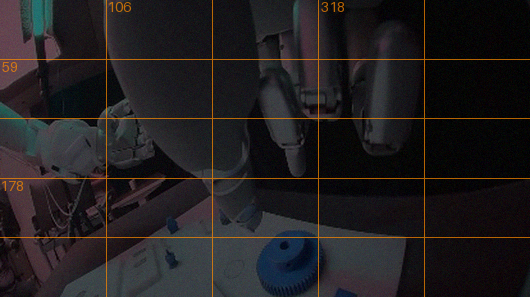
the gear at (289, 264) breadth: 5.8 centimeters
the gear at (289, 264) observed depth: 12.2 centimeters
